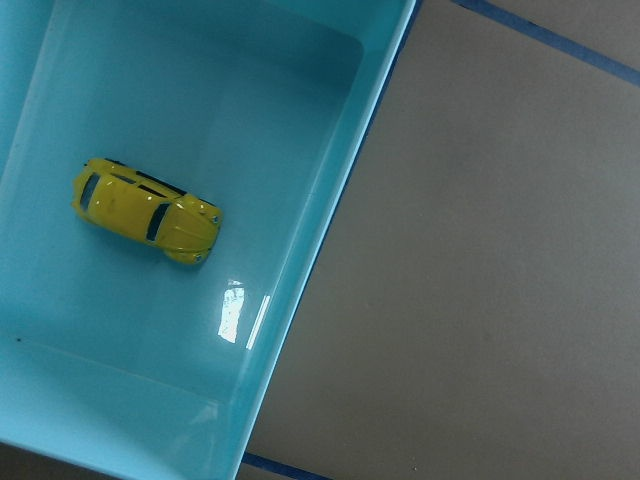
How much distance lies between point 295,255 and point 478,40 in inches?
8.52

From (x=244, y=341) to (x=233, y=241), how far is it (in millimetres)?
81

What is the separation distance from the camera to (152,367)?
0.368 m

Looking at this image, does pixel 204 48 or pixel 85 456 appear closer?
pixel 85 456

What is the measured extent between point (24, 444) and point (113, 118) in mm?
224

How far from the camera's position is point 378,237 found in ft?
1.215

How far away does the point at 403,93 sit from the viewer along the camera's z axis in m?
0.357

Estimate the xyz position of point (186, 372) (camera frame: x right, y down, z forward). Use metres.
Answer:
(-0.108, 0.107, 0.370)

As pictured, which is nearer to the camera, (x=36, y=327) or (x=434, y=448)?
(x=36, y=327)

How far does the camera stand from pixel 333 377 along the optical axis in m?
0.381

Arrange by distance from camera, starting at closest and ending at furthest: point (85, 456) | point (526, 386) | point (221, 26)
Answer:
point (85, 456) → point (221, 26) → point (526, 386)

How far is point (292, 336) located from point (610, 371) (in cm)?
27.3

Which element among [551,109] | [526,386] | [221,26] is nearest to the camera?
[221,26]

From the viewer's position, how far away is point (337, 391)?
382 mm

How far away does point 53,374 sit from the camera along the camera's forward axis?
0.337 metres

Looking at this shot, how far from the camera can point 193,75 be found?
344mm

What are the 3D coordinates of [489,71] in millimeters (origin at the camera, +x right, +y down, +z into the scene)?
(130, -129, 358)

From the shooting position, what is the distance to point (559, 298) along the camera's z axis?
1.258ft

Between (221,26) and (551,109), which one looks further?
(551,109)

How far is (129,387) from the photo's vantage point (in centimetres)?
35.4

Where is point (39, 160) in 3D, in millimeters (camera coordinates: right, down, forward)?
(-211, -58, 345)

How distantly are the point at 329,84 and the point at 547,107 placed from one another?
173 mm

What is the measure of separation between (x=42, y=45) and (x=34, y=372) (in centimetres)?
23.7
